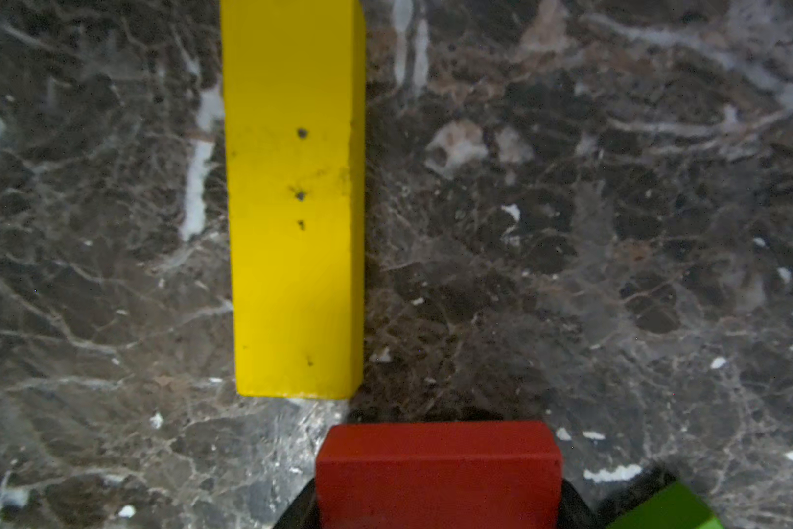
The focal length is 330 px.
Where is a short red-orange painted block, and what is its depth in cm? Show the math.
Location: (426, 492)
Edge pixels: (317, 493), (560, 488)
Apparent span = √((560 - 317)² + (493 - 488)²) = 243 px
True span ≈ 5.9 cm
Depth = focal length · true span / apparent span = 330 · 5.9 / 243 = 8.0 cm
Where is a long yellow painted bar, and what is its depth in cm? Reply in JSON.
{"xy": [291, 42], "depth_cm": 7.4}
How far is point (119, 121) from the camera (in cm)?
9.0
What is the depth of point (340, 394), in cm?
8.4
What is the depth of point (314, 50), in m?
0.07
